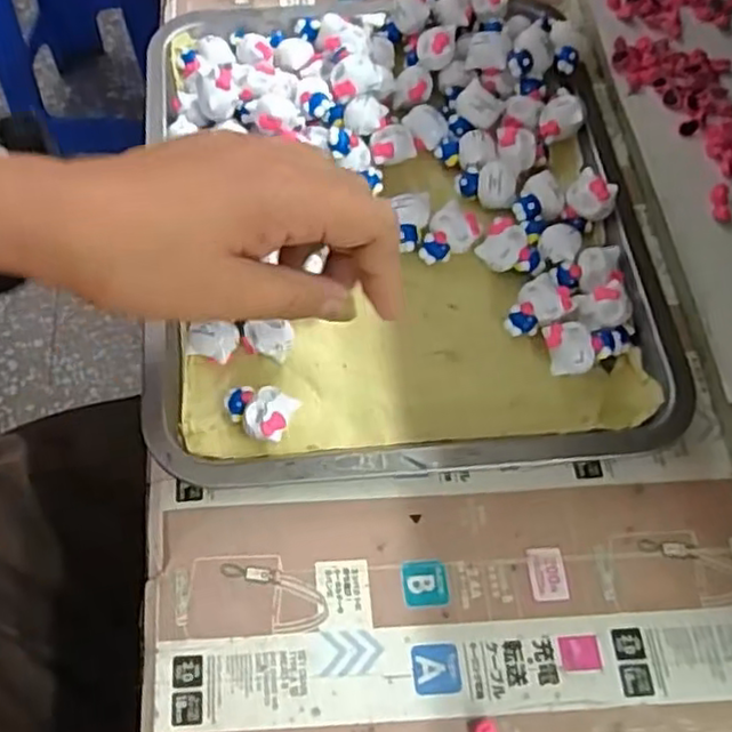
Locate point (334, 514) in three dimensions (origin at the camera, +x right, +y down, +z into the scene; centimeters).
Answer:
(-1.6, 7.0, 35.2)

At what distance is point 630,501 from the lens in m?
0.37

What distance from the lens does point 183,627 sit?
32.5 centimetres

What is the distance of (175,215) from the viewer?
26.6cm

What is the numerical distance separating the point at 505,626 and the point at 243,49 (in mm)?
358

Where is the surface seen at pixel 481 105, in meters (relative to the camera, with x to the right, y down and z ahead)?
(0.067, -0.153, 0.451)

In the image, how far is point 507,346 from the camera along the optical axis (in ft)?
1.31

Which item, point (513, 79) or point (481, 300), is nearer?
point (481, 300)

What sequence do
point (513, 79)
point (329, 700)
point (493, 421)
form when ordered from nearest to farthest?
point (329, 700), point (493, 421), point (513, 79)

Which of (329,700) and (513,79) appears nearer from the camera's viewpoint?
(329,700)

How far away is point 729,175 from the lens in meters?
0.44

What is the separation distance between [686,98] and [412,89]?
0.533ft

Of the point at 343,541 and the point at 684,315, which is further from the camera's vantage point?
the point at 684,315

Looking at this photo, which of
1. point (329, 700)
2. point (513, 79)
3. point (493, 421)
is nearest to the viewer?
point (329, 700)

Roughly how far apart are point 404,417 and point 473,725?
0.459ft

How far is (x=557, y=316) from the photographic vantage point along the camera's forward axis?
1.277ft

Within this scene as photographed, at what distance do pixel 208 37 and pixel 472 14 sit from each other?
16.4 cm

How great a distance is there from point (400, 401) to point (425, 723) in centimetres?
14.7

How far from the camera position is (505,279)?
412mm

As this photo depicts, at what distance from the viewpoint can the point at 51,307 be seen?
1223mm

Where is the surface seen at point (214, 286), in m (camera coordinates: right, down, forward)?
(-0.056, -0.029, 0.275)

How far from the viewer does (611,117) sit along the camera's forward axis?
47.6cm

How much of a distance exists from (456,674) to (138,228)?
225 mm
